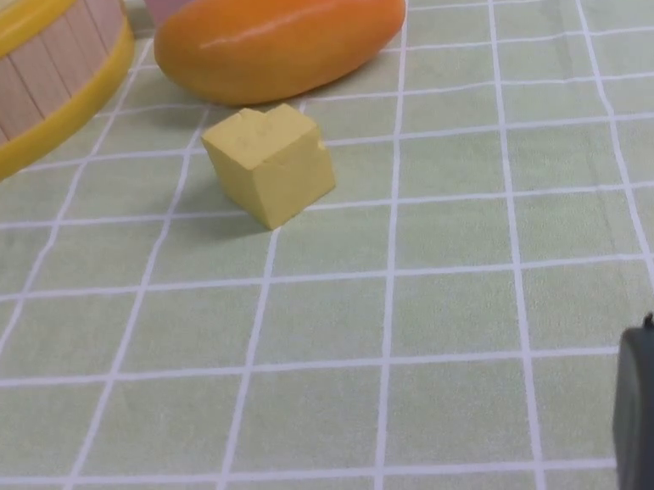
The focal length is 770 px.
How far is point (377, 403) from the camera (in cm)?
25.6
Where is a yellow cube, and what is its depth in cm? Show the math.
Location: (271, 160)
Endpoints: (242, 109), (300, 211)
Apparent size = sqrt((300 - 242)**2 + (211 - 109)**2) = 117 px
Physical size ~ 5.0 cm
Depth = focal length * physical size / apparent size = 770 * 5.0 / 117 = 32.9 cm
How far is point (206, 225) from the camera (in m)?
0.328
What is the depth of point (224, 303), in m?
0.295
